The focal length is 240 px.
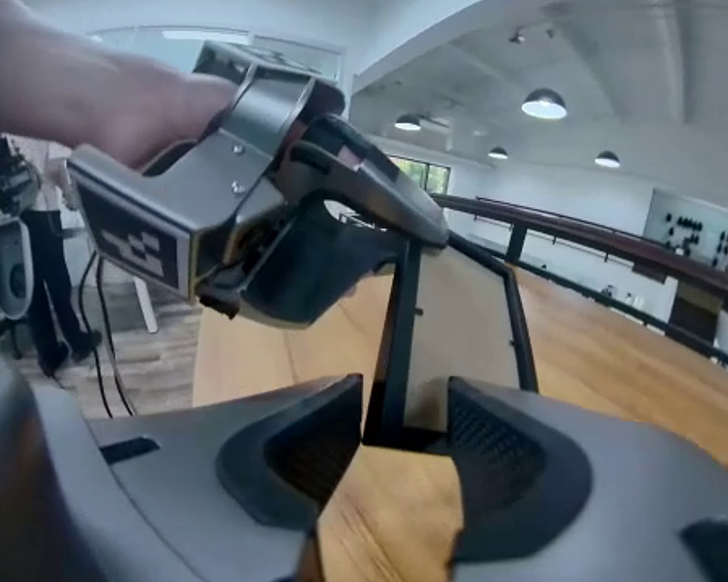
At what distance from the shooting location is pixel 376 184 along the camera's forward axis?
11.5cm

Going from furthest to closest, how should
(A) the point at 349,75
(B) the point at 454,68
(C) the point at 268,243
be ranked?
(B) the point at 454,68
(A) the point at 349,75
(C) the point at 268,243

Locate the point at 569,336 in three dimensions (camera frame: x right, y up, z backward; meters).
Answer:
(0.452, -0.117, -0.434)

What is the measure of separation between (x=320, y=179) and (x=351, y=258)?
51 mm

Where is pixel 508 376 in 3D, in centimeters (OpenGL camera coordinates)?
(7.5, -4.8, -11.6)

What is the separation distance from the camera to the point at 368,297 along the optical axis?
1.843 ft

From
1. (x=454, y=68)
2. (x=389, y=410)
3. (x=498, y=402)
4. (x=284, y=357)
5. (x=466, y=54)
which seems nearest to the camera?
(x=498, y=402)

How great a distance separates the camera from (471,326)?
0.411ft

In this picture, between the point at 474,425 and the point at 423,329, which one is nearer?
the point at 474,425

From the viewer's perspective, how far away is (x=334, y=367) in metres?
0.363

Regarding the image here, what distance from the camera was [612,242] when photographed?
564 mm

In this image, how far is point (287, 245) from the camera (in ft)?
0.456

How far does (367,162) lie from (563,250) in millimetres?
6134

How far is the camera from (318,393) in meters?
0.087

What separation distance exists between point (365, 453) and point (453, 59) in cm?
480.8

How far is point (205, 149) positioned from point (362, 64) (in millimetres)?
2818

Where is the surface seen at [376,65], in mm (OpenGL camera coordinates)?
(42, 2045, -1703)

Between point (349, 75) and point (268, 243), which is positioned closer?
point (268, 243)

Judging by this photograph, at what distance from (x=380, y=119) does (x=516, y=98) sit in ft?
9.151

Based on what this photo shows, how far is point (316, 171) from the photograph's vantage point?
115 mm

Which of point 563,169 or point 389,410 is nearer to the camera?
point 389,410

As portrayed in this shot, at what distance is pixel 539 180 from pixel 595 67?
3098 mm

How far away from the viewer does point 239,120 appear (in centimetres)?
8.3
